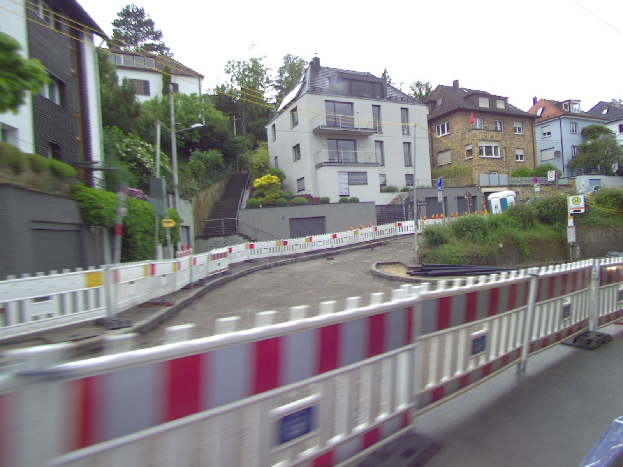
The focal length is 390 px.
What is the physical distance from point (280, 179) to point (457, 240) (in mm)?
20575

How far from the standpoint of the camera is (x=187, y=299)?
37.0 feet

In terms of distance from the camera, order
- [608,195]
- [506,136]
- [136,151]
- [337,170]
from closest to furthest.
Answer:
[136,151], [608,195], [337,170], [506,136]

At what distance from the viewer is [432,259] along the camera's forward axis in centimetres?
1685

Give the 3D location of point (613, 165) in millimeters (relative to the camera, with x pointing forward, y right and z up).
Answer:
(43644, 34561, 7411)

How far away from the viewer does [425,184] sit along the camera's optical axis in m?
33.0

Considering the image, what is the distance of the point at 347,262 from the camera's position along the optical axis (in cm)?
2076

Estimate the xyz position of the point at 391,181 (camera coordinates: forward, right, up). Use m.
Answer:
(35.19, 7.27, 4.59)

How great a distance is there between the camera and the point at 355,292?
13036 millimetres

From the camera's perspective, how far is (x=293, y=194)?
1238 inches

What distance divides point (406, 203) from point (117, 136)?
21.0 metres

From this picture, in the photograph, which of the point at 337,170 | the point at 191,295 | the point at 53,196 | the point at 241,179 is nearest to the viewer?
the point at 53,196

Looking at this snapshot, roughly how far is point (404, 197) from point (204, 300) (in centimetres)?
2000

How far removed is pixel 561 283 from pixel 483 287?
9936 millimetres

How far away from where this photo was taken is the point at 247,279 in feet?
57.1

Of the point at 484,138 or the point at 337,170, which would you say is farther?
the point at 484,138

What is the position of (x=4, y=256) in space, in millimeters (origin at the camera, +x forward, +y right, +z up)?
(7161, -5621, -398)

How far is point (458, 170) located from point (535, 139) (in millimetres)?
15815

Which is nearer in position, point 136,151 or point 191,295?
point 191,295

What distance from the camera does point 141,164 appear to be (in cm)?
2274

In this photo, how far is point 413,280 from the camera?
1462cm

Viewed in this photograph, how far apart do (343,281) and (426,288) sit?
3226mm

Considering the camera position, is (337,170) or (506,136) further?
(506,136)
